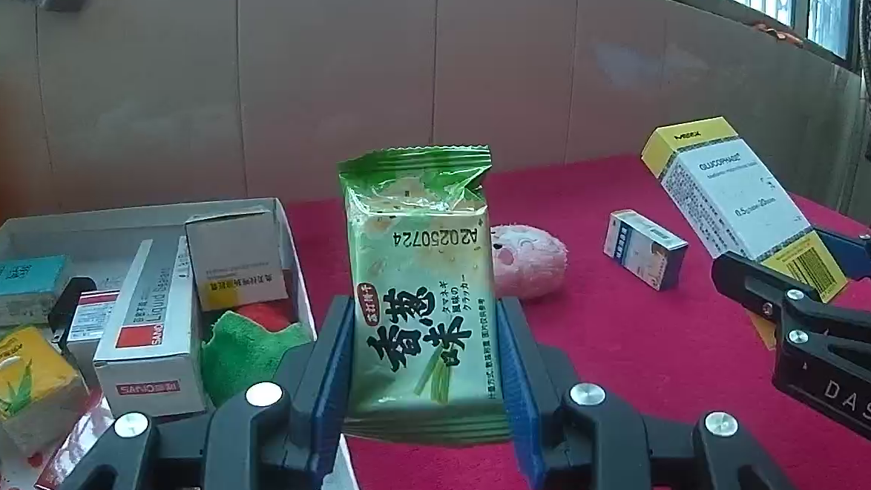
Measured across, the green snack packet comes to 3.7 centimetres.
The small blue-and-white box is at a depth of 31.3 centimetres.
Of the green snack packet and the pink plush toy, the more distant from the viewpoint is the pink plush toy.
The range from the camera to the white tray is 28.6 centimetres.
